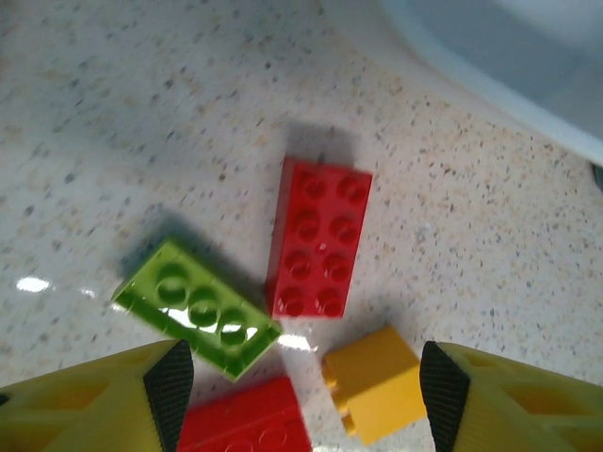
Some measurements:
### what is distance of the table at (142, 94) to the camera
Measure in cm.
roughly 12.9 cm

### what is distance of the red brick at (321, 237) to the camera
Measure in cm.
roughly 14.2 cm

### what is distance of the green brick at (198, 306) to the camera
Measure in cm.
roughly 14.9 cm

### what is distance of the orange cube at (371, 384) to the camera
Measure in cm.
roughly 16.0 cm

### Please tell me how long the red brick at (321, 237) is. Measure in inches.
roughly 2.5 in

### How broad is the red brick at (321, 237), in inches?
roughly 1.3 in

